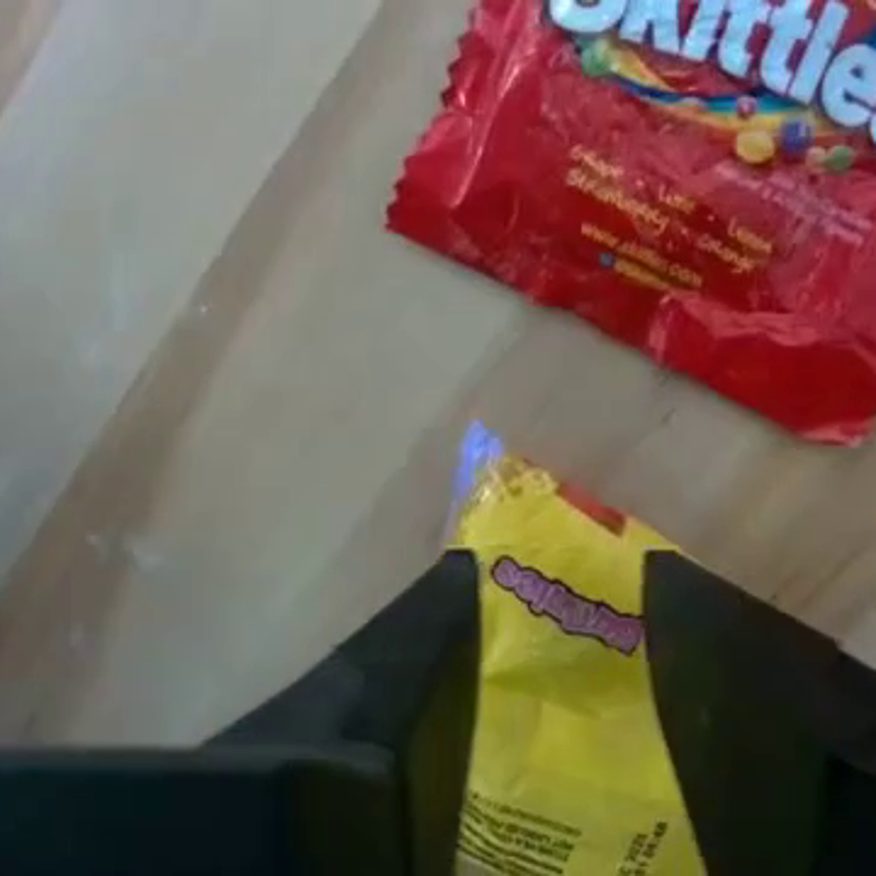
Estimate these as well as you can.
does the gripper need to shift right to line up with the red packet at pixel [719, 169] Yes
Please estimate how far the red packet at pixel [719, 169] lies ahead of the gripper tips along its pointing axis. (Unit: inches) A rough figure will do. 1 inch
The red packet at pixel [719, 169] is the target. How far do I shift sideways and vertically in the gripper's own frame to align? Right by 2.3 cm / up by 5.4 cm
